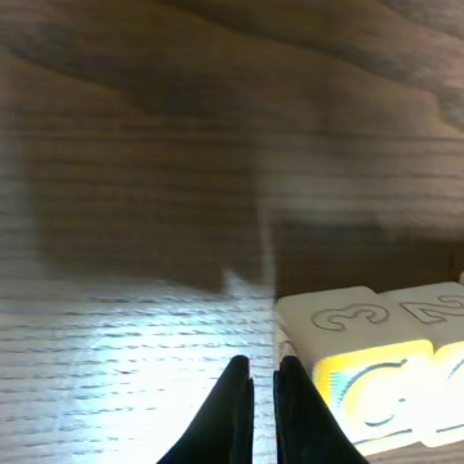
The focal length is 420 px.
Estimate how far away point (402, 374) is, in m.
0.094
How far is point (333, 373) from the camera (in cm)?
9.0
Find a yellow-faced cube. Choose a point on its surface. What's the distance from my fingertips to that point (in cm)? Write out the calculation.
Where the fingertips would meet: at (256, 380), depth ≈ 9.5 cm
Yellow-faced cube: at (365, 348), depth ≈ 9.1 cm
Forward = object depth − fingertip depth = 9.1 − 9.5 = -0.4 cm
Right of the fingertips ≈ 2.4 cm
Down from the fingertips ≈ -0.8 cm
Straight-line distance = √(forward² + right² + down²) = √((-0.4)² + 2.4² + (-0.8)²) = 2.6 cm
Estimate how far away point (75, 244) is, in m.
0.099
